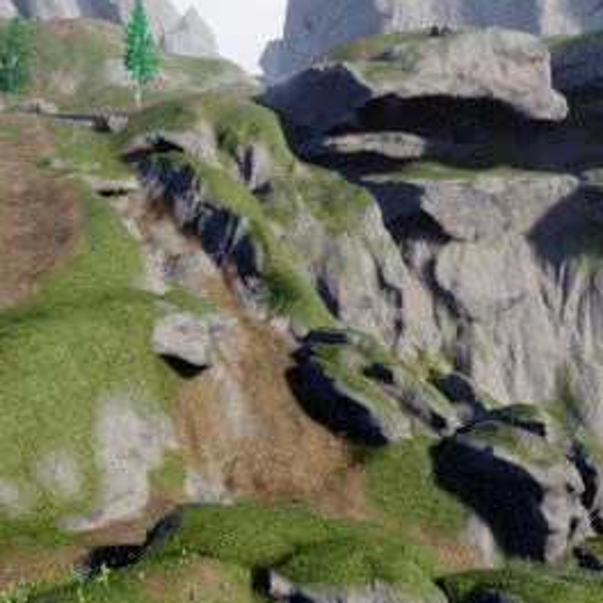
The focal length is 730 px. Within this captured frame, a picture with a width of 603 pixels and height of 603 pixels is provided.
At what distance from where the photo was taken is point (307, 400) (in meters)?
38.7

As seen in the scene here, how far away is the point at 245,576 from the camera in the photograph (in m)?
21.7

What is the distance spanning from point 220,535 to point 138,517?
6.70m

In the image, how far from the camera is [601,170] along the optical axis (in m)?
73.7

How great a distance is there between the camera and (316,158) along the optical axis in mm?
69912

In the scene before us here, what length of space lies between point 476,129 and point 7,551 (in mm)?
61131

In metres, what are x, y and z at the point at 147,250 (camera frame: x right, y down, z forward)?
(-10.49, -3.42, 48.12)

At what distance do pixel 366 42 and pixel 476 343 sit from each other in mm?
34350

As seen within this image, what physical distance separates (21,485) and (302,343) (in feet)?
63.2

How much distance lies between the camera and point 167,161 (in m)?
57.8

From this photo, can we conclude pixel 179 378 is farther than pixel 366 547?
Yes

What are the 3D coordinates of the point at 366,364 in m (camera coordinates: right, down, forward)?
(3.23, 3.38, 39.57)

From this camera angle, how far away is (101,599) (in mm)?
16630

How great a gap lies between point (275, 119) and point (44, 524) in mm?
51718

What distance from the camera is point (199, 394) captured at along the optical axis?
34476mm

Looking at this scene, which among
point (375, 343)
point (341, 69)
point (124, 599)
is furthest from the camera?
point (341, 69)

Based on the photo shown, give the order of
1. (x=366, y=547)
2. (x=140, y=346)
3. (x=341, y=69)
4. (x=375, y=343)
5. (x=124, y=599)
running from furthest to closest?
(x=341, y=69), (x=375, y=343), (x=140, y=346), (x=366, y=547), (x=124, y=599)

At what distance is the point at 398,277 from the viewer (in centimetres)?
6537

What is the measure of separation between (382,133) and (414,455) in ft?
133

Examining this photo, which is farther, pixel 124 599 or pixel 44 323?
pixel 44 323

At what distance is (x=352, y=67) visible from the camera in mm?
68828

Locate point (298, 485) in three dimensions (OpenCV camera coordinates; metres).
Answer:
(-0.31, 8.64, 34.27)
